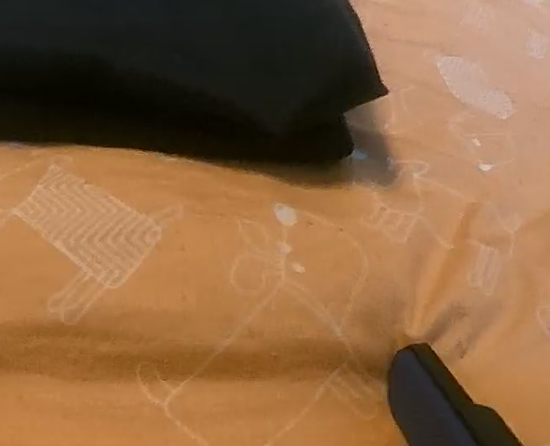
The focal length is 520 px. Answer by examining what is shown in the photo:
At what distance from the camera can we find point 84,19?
0.452ft

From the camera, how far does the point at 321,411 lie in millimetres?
97

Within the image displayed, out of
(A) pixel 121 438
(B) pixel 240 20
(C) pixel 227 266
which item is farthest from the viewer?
(B) pixel 240 20

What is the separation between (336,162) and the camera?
144mm

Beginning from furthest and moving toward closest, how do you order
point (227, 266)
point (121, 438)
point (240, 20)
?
1. point (240, 20)
2. point (227, 266)
3. point (121, 438)

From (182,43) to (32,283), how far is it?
7.7 cm

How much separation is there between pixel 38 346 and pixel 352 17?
0.124 metres

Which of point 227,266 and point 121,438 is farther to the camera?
point 227,266

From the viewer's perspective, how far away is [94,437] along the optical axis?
0.278ft

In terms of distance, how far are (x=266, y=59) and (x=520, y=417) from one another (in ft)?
0.355

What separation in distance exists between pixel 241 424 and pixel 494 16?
214 mm

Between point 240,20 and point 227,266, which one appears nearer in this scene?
point 227,266

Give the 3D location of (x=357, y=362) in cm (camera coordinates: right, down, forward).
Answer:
(1.8, 2.9, 10.6)

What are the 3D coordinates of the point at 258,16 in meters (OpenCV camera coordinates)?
(-0.003, -0.062, 0.147)

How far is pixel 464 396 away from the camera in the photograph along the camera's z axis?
88 millimetres

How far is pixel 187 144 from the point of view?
0.134m

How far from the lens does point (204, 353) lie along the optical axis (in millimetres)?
100

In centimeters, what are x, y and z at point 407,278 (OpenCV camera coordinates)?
(3.2, 1.3, 12.1)

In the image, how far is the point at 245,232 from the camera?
0.398 ft

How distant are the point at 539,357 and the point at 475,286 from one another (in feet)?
0.080

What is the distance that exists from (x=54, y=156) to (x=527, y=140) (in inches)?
5.86

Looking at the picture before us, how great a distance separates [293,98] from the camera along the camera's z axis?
0.419 feet

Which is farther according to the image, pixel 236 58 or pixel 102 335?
pixel 236 58
